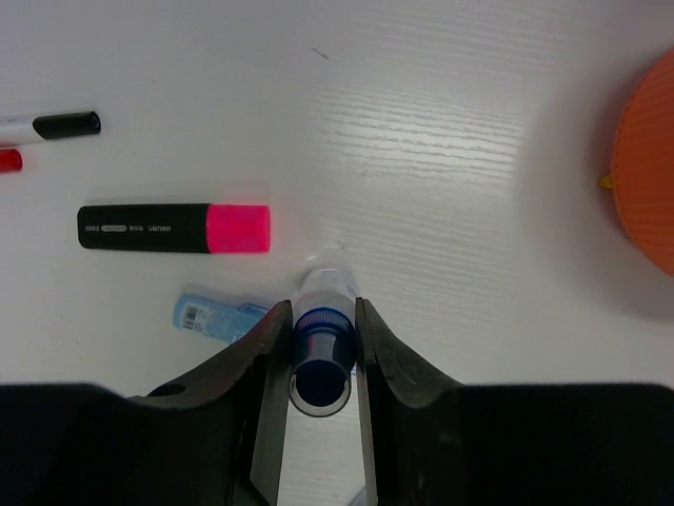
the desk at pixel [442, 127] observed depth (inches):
9.3
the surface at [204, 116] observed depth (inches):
9.1
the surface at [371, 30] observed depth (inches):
9.0
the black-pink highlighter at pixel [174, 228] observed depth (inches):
8.7
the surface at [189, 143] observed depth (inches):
9.2
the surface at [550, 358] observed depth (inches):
9.9
